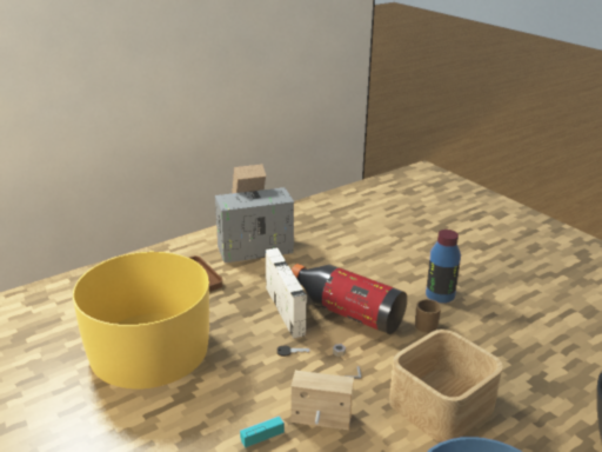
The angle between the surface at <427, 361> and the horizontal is 90°.
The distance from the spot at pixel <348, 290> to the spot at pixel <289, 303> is 8.7 centimetres.
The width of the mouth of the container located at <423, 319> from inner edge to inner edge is 3.1 centimetres.
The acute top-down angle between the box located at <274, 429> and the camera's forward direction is 61°.
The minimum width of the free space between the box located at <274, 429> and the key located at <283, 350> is 12.7 centimetres.
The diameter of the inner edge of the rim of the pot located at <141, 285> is 16.9 centimetres.
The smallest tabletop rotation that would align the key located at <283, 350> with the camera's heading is 87°.
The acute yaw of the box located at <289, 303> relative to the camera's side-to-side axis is 71°.
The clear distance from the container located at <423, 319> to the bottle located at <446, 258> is 4.7 centimetres.
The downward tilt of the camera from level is 29°.
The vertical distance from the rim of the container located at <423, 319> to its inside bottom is 3.2 centimetres.
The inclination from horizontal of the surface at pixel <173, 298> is 85°.
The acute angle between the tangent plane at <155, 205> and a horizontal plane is 90°.
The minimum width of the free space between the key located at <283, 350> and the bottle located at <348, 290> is 7.8 centimetres.
